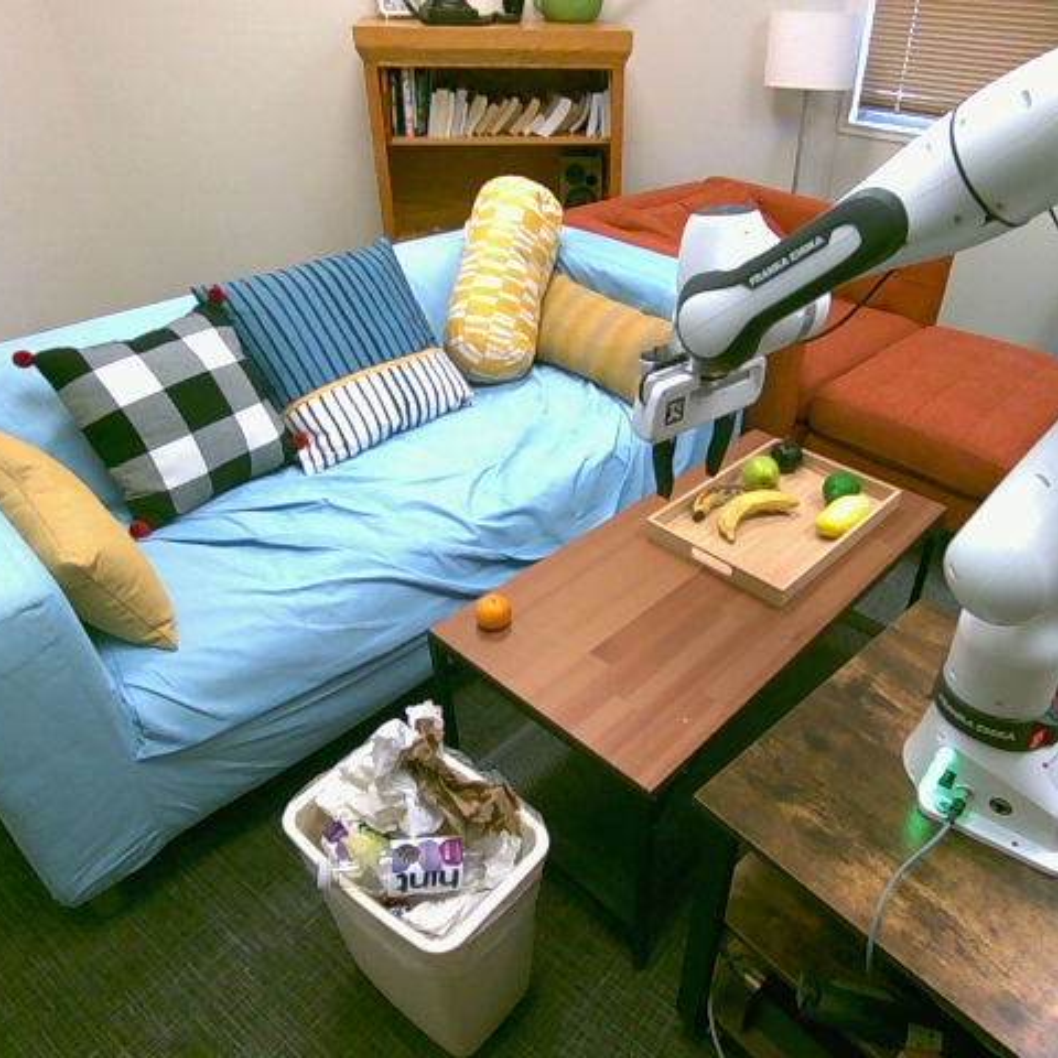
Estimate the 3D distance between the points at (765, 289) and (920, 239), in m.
0.137
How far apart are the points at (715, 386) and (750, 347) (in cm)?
20.9
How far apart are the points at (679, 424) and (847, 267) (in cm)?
32.5
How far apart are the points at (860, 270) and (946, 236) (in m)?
0.071
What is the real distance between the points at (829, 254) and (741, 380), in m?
0.331
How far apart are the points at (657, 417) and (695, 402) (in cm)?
6.1
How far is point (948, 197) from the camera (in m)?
0.700
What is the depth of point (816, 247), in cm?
75.4
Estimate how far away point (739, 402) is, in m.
1.092
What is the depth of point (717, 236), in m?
0.912
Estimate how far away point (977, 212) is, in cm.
70.0
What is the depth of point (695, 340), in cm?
85.6
